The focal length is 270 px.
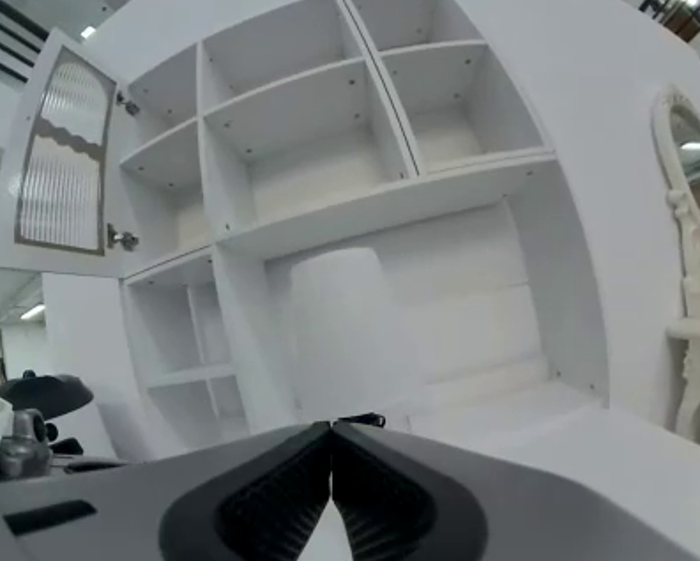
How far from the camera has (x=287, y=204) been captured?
2.510 feet

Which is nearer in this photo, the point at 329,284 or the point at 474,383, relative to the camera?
the point at 329,284

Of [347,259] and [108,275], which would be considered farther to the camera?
[108,275]

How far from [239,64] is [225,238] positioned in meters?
0.662

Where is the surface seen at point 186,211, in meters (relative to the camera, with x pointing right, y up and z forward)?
(-0.545, 0.240, 0.797)

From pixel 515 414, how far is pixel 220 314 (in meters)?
0.841

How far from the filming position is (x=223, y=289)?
498 millimetres

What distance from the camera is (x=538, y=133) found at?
46.7cm

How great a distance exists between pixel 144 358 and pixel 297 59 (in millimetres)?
1018

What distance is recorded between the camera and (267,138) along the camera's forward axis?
2.310ft

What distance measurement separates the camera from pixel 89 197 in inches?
18.20

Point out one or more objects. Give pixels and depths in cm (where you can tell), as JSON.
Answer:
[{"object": "shade", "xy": [356, 331], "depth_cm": 28.5}, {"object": "mirror", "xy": [697, 161]}]

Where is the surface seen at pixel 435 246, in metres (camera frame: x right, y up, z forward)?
(0.235, 0.093, 0.720)

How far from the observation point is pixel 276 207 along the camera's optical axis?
0.768 meters

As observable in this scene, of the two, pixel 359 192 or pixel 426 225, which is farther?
pixel 426 225

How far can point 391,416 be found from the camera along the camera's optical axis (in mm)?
667

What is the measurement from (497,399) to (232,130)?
3.232 feet

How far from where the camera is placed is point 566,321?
54.3 centimetres
